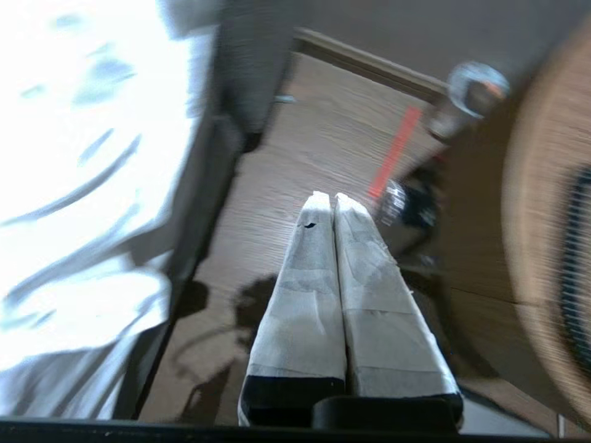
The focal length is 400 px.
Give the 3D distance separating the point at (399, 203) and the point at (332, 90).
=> 12.2 inches.
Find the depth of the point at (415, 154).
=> 36.7 inches.
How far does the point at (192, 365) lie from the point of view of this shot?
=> 33.4 inches.
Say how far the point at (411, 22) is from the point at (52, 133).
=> 25.2 inches.
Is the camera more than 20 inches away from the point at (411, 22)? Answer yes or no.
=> Yes.
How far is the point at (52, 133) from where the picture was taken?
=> 10.9 inches.
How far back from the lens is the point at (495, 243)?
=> 12.2 inches.
